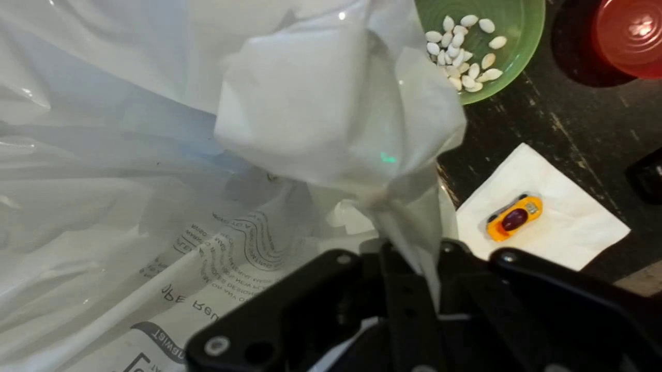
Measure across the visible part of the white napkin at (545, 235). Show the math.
Actual size: about 16.5 cm
Edge pixels: (483, 184), (582, 266)
Apparent size = sqrt((582 - 483)^2 + (266 - 184)^2) = 129 px
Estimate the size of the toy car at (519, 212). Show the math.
Actual size: about 7.5 cm
Edge pixels: (488, 234), (540, 198)
Apparent size = sqrt((540 - 488)^2 + (234 - 198)^2) = 63 px
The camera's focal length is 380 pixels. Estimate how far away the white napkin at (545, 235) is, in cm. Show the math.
Depth = focal length * actual size / apparent size = 380 * 16.5 / 129 = 48.6 cm
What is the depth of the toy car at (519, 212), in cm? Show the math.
Depth = focal length * actual size / apparent size = 380 * 7.5 / 63 = 45.2 cm
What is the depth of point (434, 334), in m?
0.08
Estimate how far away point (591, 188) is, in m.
0.46
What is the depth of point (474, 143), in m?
0.48
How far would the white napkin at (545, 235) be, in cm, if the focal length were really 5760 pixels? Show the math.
Depth = focal length * actual size / apparent size = 5760 * 16.5 / 129 = 736.7 cm
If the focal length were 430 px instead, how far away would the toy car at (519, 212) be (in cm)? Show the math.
Depth = focal length * actual size / apparent size = 430 * 7.5 / 63 = 51.2 cm
